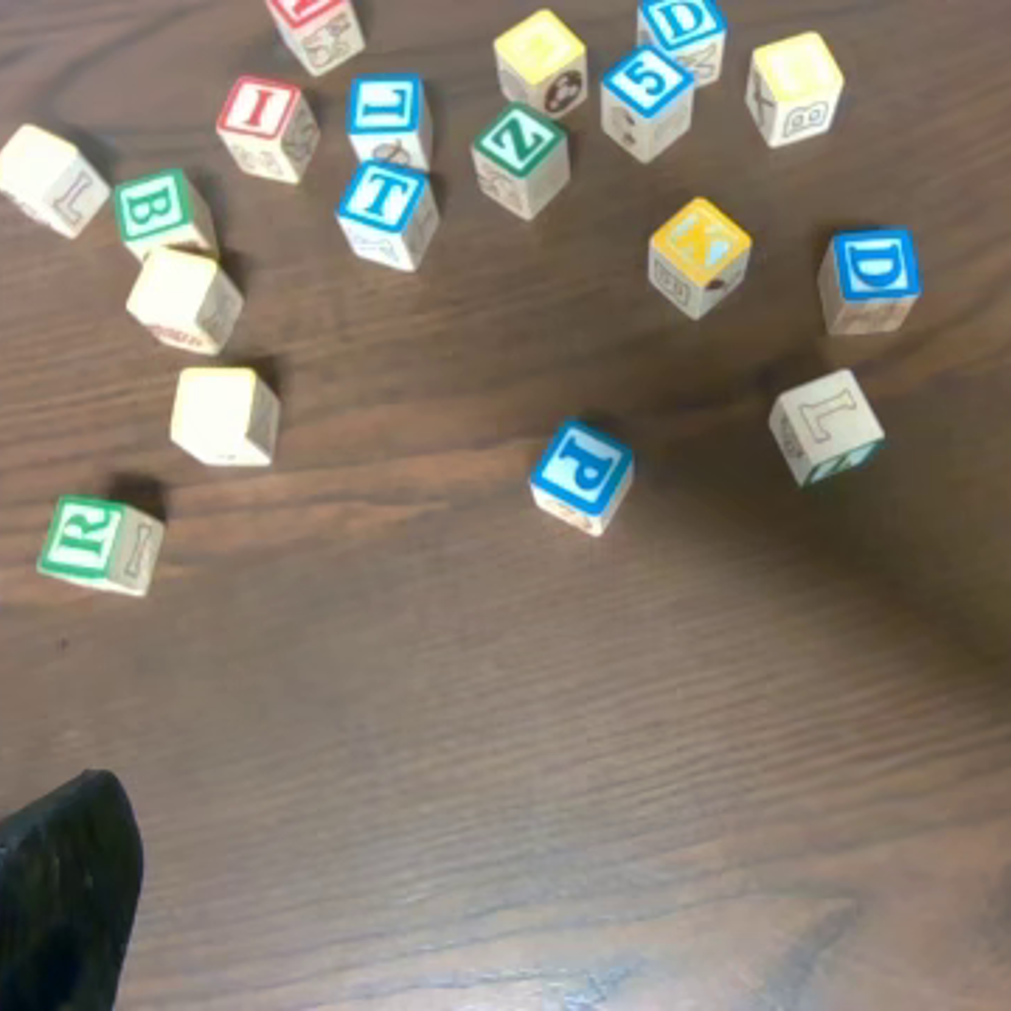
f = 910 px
Operator: Cropping away the lower part of the picture bit by bit, which of the yellow cube near (796, 74) or the blue-faced cube near (582, 473) is the last to remain?
Robot: the yellow cube
Operator: Compared with the spot now at the image centre, does the yellow cube near (796, 74) slip out of the picture later or earlier when the camera turns right?
Robot: later
Operator: To pass between the yellow cube near (796, 74) and the blue-faced cube near (582, 473) without going around either, which side of the blue-faced cube near (582, 473) should the fingers skim past, right or left?
Robot: right
